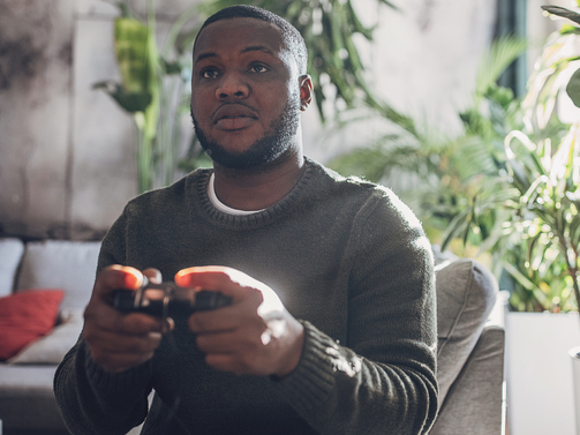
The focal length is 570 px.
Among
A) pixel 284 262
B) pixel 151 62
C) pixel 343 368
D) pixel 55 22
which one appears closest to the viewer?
pixel 343 368

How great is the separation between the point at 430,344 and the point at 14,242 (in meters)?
2.53

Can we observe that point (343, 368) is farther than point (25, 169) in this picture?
No

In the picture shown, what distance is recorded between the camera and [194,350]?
0.95 metres

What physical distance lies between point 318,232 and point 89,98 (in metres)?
2.63

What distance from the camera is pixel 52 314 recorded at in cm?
245

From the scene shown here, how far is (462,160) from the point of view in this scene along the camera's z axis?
2.65 metres

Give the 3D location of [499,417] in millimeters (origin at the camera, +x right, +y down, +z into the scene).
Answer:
(418, 397, 1123)

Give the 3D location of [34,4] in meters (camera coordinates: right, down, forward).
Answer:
(-1.42, -1.19, 3.24)

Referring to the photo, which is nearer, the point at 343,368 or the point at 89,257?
the point at 343,368

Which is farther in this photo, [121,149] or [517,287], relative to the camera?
[121,149]

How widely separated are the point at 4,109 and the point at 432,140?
92.3 inches

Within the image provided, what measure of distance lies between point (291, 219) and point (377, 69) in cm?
246

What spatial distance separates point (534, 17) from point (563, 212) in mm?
2116

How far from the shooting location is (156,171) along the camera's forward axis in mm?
3187

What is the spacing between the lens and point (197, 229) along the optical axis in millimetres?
1036

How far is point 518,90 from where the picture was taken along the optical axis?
122 inches

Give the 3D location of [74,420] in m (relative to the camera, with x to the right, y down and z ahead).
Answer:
(-0.33, 0.31, 0.90)

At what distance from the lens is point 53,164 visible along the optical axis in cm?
327

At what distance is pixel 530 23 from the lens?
3.07 meters

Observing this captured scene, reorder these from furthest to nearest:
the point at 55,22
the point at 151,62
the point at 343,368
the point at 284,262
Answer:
the point at 55,22
the point at 151,62
the point at 284,262
the point at 343,368

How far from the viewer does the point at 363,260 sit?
0.92 m

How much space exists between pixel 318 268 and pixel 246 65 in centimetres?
37
